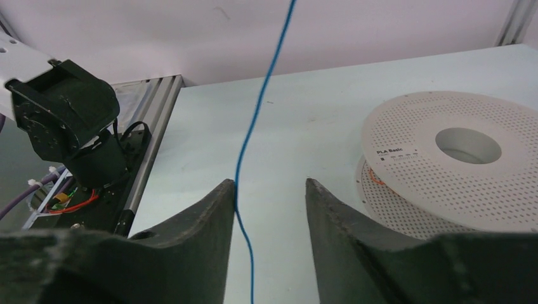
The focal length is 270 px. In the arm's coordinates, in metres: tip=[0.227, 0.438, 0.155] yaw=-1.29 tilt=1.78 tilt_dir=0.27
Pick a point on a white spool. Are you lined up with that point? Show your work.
White spool: at (451, 140)
Going straight down, the gripper lands at: (286, 297)
Offset right in the picture ≈ 0.184 m
Offset up in the picture ≈ 0.127 m
Picture right, in the arm's axes = (cos(yaw), sin(yaw)) = (cos(-1.29), sin(-1.29)) = (0.277, -0.961)
Picture up, in the arm's axes = (-sin(yaw), cos(yaw)) = (0.961, 0.277)
Move = offset right × picture right + offset up × picture up = 0.184 × (0.277, -0.961) + 0.127 × (0.961, 0.277) = (0.173, -0.142) m
Goal = tip + move = (0.227, 0.438) + (0.173, -0.142) = (0.400, 0.296) m
Length of the move = √(0.173² + (-0.142)²) = 0.224 m
Lined up (within 0.02 m)? 0.224 ≥ 0.02, so no
